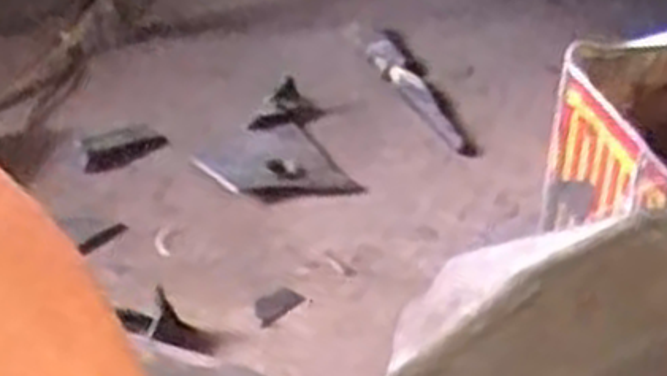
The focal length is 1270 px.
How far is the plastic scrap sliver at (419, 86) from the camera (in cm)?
93.6
